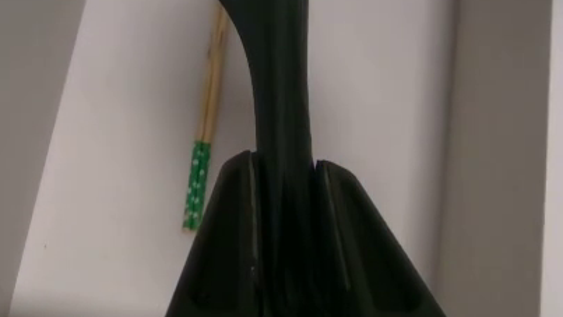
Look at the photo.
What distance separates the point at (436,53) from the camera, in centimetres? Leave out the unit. 39.7
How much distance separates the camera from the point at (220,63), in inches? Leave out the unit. 15.6
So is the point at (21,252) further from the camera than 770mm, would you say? No
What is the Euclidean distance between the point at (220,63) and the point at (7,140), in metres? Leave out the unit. 0.177
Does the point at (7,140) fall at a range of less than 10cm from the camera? No
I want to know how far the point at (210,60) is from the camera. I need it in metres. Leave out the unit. 0.396
